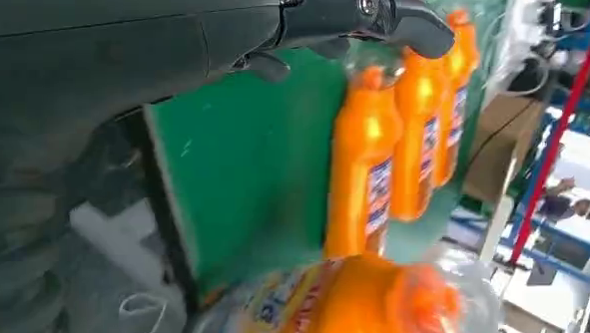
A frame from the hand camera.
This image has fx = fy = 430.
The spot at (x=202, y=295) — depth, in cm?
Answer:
41.3 cm.
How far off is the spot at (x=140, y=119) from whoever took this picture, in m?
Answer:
0.299 m.
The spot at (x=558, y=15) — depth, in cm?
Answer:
81.7 cm.
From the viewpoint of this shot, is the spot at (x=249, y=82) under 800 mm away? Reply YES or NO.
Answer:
YES.
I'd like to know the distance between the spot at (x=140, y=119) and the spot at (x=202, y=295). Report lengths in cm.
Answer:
19.2 cm.
